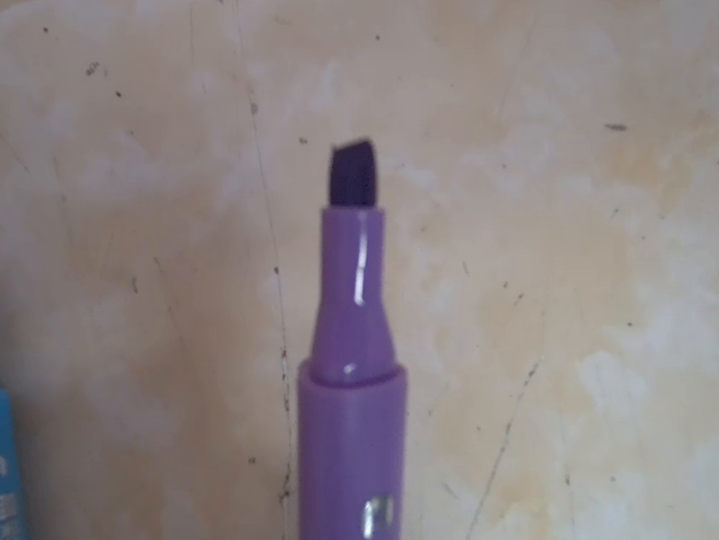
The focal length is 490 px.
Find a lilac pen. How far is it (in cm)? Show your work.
Location: (342, 537)
Endpoints: (299, 461), (403, 461)
Apparent span = 403 - 299 = 104 px
Actual span: about 1.4 cm
Depth = focal length * actual span / apparent span = 490 * 1.4 / 104 = 6.6 cm
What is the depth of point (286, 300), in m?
0.129
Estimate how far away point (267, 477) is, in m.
0.123
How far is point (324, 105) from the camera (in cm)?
13.6
